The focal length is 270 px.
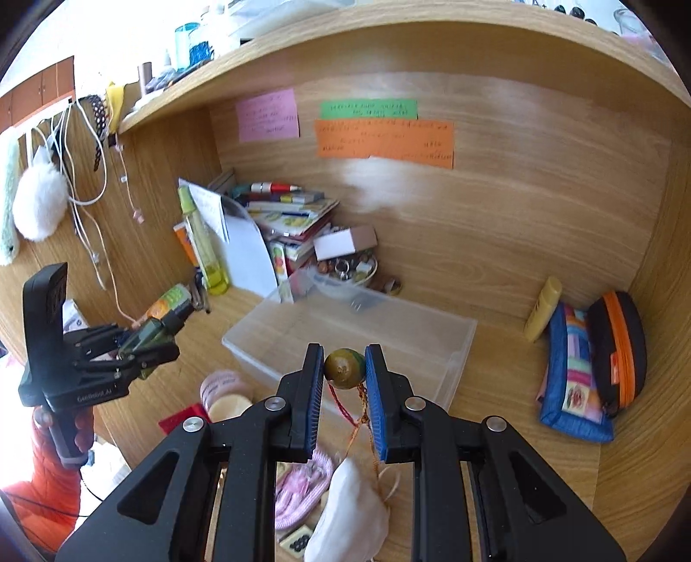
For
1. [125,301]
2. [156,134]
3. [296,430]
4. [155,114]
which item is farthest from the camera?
[125,301]

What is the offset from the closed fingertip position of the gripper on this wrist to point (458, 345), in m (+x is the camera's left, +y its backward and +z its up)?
(-0.146, -0.176, -0.035)

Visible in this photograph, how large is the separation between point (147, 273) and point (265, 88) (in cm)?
40.0

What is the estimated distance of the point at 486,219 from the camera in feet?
1.039

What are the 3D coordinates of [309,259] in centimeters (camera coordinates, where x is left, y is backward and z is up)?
(5.1, -42.7, 4.6)

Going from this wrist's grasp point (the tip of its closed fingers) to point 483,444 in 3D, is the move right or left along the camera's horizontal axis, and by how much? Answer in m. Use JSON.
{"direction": "right", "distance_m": 0.040}

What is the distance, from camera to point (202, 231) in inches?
16.37

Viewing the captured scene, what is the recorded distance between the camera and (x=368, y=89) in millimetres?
284

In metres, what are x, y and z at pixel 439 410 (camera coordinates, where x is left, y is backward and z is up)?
(-0.030, -0.072, -0.038)

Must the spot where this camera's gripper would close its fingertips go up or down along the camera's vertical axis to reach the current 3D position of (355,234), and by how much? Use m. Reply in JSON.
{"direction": "up", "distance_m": 0.114}

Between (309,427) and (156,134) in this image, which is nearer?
(309,427)

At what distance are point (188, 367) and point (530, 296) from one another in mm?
539

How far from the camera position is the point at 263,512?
40 mm

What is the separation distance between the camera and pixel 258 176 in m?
0.477

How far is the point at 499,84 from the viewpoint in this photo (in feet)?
0.650

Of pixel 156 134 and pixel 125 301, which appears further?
pixel 125 301

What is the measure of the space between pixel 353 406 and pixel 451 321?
152mm

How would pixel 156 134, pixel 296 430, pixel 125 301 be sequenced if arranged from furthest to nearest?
1. pixel 125 301
2. pixel 156 134
3. pixel 296 430

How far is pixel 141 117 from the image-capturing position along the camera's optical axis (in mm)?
210

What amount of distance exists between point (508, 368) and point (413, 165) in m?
0.307

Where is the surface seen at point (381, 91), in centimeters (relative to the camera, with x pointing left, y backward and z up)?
(-5.3, -27.7, 25.6)

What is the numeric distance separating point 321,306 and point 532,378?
0.341 m

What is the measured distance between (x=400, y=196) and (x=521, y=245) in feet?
0.621

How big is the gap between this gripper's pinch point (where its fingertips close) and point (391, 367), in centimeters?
22.5

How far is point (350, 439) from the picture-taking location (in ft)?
0.857

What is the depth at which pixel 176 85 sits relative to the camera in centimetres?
16.0

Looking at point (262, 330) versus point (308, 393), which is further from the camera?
point (262, 330)
